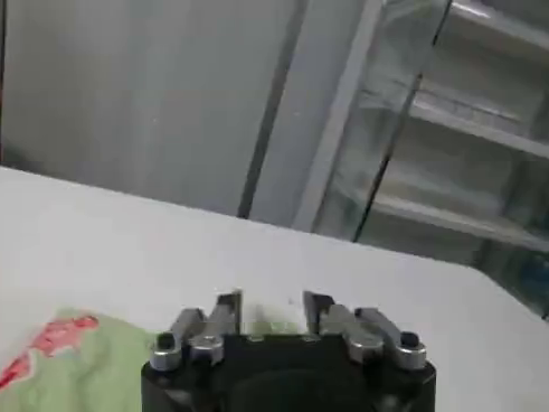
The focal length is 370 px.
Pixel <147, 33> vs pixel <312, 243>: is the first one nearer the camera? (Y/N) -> N
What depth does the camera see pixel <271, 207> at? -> roughly 2.04 meters
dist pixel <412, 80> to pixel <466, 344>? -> roughly 0.92 meters
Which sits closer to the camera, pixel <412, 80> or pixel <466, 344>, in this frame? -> pixel <466, 344>
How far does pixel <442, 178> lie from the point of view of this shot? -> roughly 1.87 meters
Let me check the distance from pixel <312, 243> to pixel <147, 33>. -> roughly 1.44 meters
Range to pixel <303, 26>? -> roughly 1.77 meters
